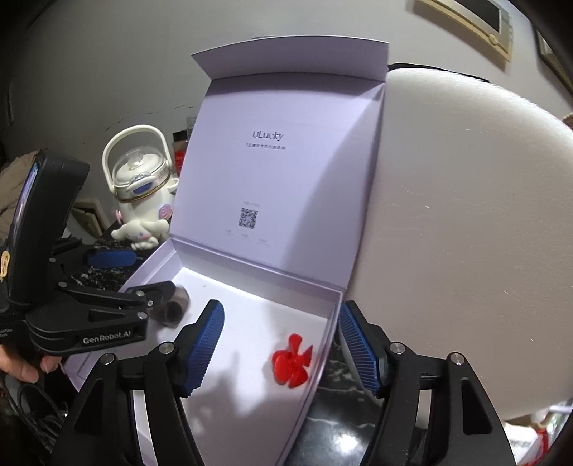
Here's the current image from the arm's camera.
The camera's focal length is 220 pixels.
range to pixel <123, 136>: 8.1 in
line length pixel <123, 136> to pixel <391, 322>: 14.0 in
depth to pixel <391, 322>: 5.5 in
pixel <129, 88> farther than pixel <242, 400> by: 7.5 in
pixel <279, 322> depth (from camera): 9.3 in
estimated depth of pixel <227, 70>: 8.2 in
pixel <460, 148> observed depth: 2.5 in
